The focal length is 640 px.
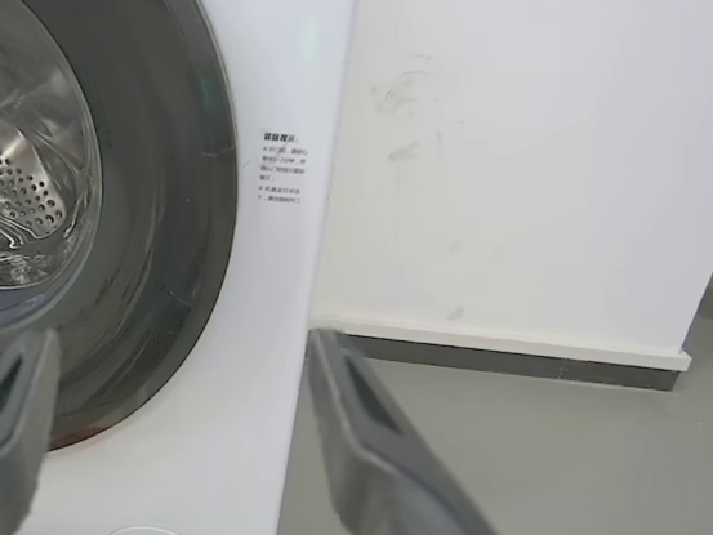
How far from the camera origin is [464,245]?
1126 mm

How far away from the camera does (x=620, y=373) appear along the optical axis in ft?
4.075

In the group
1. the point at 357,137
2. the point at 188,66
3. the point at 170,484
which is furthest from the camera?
the point at 357,137

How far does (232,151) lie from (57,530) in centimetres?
43.6

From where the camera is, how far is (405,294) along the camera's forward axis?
115.1 cm

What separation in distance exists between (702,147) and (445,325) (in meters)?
0.446

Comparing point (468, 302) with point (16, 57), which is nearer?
point (16, 57)

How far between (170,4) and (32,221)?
0.842 ft

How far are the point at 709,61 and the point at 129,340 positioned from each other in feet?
3.113

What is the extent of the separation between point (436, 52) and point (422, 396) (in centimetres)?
53.7

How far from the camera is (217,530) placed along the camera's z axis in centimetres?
57.4

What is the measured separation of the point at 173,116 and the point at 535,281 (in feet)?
2.879

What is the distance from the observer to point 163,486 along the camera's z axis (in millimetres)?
548

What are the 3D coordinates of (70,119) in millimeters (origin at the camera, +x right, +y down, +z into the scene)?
(-217, -118, 462)

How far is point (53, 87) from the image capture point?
45.0cm

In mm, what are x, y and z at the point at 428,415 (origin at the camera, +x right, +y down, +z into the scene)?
(110, 237, 1072)

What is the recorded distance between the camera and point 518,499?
36.93 inches

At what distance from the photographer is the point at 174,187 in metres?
0.403

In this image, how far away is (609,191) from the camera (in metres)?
1.116

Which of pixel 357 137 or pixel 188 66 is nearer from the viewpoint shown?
pixel 188 66

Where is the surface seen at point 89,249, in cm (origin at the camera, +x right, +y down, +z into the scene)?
(-19.3, -1.6, 43.9)

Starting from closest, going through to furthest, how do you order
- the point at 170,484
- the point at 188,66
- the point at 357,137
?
1. the point at 188,66
2. the point at 170,484
3. the point at 357,137
